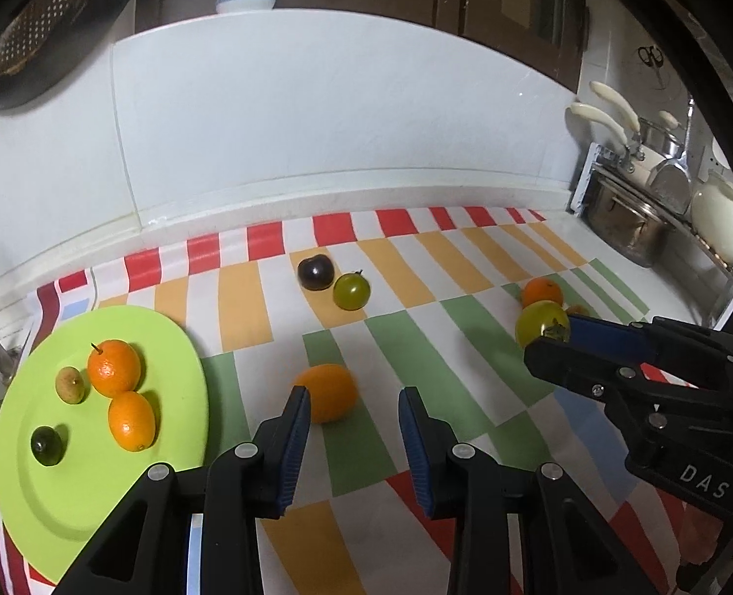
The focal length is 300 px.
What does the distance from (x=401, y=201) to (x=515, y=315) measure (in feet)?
0.630

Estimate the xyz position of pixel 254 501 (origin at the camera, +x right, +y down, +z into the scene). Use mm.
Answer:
(-28, 50, 58)

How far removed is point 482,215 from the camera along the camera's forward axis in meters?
0.395

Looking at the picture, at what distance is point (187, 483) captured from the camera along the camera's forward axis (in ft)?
0.196

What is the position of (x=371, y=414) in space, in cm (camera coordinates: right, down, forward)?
(0.3, 6.9, 17.0)

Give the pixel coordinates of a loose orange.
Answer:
(329, 393)

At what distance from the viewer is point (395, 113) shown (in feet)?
0.959

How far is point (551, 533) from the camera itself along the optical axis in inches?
1.63

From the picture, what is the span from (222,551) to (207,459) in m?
0.122

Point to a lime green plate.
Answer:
[39,481]

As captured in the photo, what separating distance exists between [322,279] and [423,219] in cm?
17.7

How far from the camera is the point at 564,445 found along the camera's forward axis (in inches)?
6.05

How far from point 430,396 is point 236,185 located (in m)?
0.266

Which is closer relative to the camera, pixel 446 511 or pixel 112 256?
pixel 446 511

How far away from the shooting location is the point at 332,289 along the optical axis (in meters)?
0.255

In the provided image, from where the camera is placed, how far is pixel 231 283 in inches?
9.87

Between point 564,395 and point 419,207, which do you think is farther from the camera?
point 419,207

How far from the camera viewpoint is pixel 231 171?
26.3 cm

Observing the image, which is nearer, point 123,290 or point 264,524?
point 264,524
